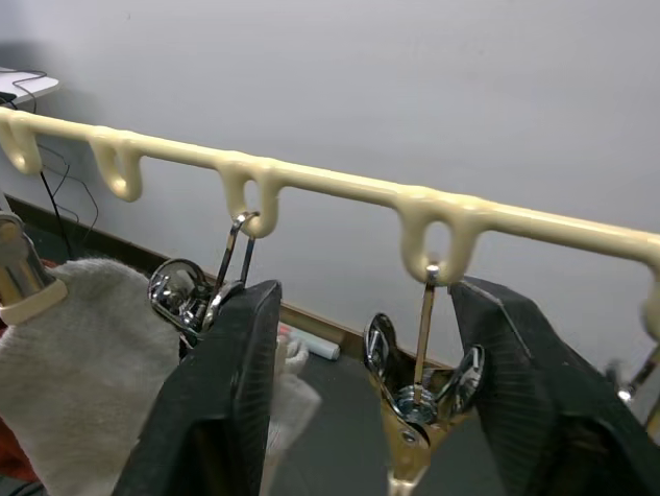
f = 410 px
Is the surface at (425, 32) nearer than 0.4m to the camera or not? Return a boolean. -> false
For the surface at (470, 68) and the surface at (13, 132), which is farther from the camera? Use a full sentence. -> Depth comparison of the surface at (470, 68) and the surface at (13, 132): the farther is the surface at (470, 68).
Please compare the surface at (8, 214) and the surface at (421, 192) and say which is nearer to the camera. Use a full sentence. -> Of the surface at (8, 214) and the surface at (421, 192), the one in front from the camera's view is the surface at (421, 192).
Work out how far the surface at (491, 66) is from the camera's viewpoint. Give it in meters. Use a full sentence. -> The scene depth at the surface at (491, 66) is 0.673m.
